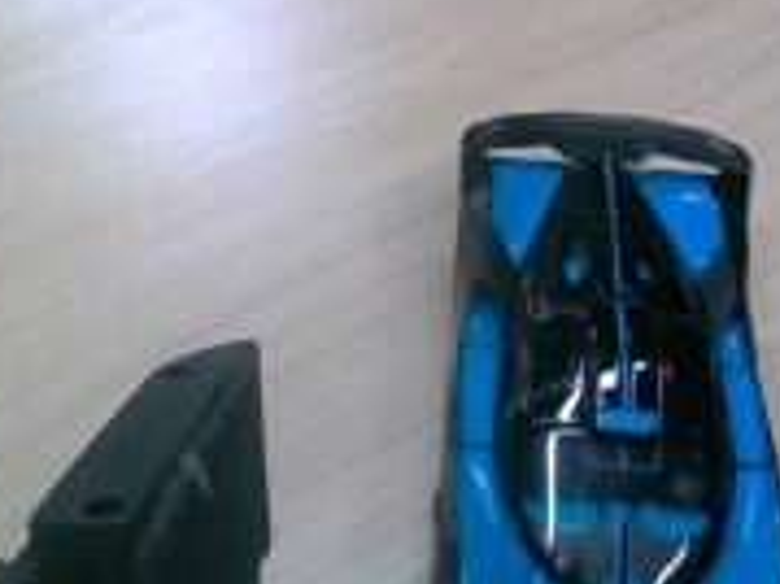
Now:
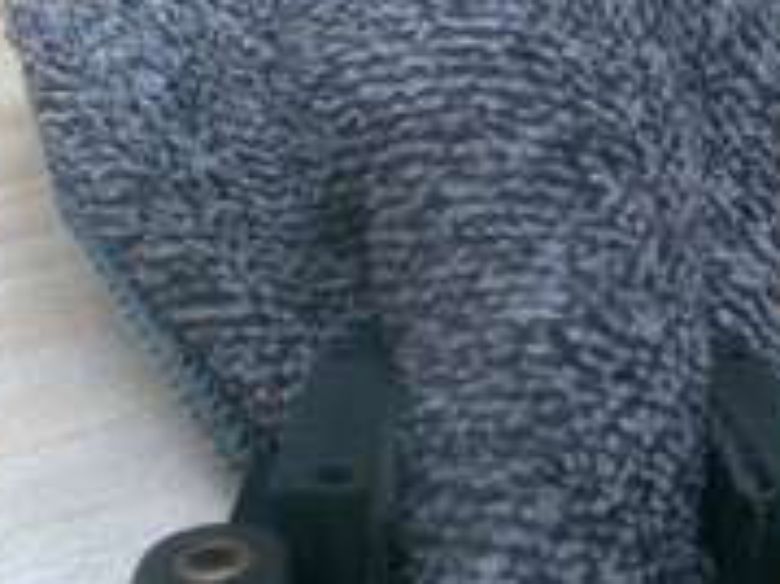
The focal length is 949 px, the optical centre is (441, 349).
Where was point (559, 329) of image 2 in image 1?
out of view
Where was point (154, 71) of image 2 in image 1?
out of view
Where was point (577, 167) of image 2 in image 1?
out of view
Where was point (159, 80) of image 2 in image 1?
out of view
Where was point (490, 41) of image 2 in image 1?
out of view
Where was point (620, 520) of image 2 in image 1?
out of view
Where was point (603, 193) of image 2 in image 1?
out of view
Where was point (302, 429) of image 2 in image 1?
on the gripper
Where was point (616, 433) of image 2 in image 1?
out of view
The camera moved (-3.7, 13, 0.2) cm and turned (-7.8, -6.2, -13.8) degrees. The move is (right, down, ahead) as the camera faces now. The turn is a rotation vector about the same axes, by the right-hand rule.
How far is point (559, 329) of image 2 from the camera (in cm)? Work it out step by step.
Match in image 1: out of view, so can't triangulate
Depth by eye ~ 8.2 cm
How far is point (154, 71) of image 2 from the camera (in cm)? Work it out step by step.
Match in image 1: out of view, so can't triangulate
Depth by eye ~ 10.1 cm
